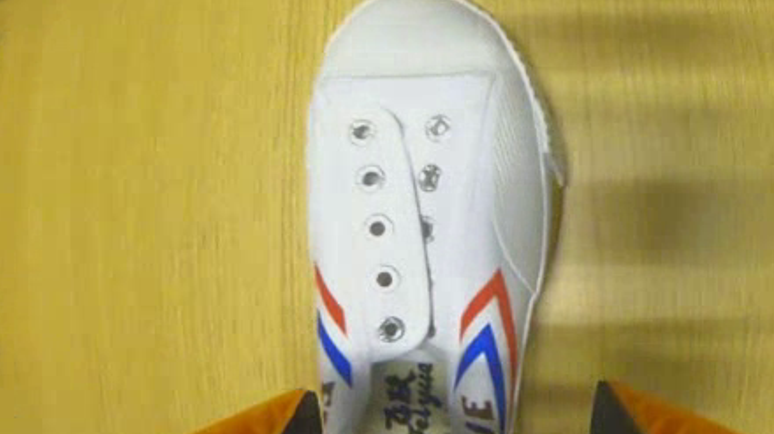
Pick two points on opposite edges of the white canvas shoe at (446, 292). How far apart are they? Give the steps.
Actual size ≈ 7.4 cm
Edges: (315, 292), (542, 292)
Size in the image = 542 - 315 = 227 px
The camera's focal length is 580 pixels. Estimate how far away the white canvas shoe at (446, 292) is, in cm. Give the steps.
Distance = focal length · actual size / size in the image = 580 · 7.4 / 227 = 18.9 cm
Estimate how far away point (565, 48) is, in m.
0.23
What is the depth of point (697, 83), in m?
0.22
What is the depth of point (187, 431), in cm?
24.8
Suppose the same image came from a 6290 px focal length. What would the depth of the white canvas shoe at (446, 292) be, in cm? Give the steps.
Distance = focal length · actual size / size in the image = 6290 · 7.4 / 227 = 205.0 cm
